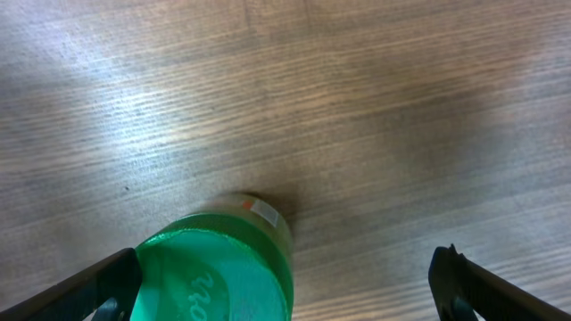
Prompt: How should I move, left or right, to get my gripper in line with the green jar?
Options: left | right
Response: left

